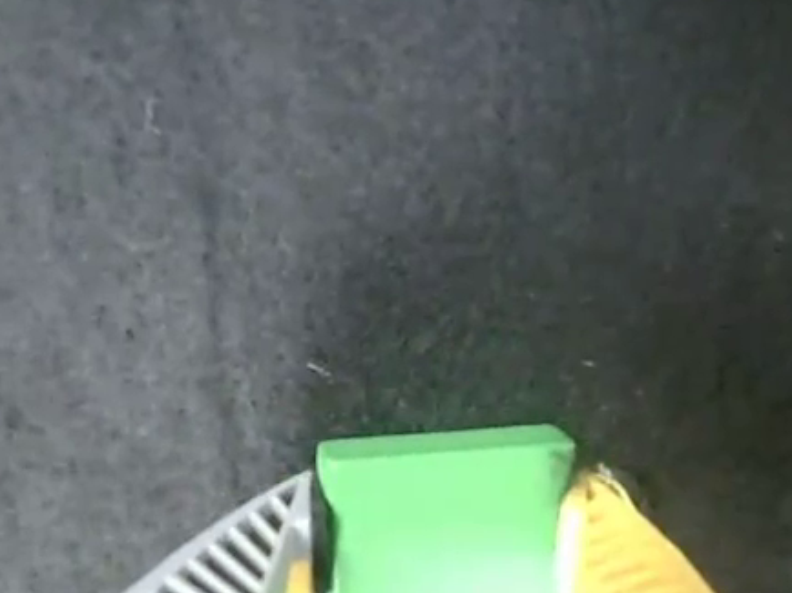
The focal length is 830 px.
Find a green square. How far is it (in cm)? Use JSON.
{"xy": [442, 550], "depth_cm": 12.2}
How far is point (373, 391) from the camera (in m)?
0.136
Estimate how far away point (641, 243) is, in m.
0.134
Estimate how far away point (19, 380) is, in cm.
13.1
